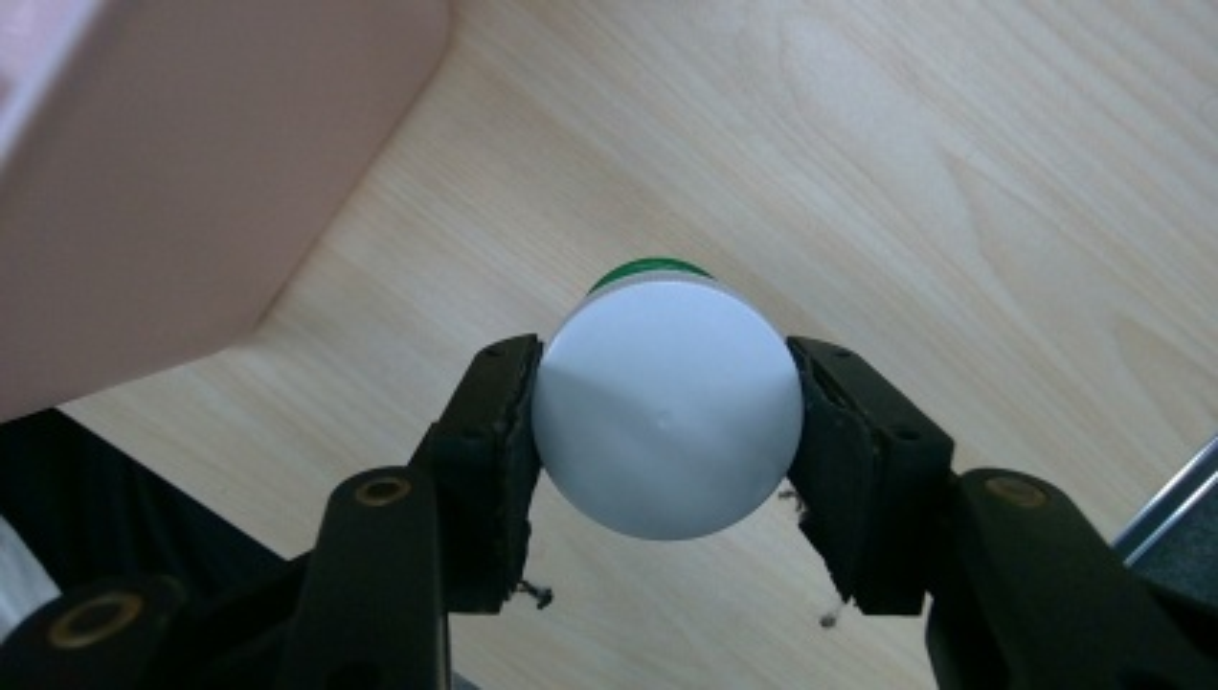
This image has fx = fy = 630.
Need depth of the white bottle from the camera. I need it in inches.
~3 inches
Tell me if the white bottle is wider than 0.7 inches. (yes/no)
yes
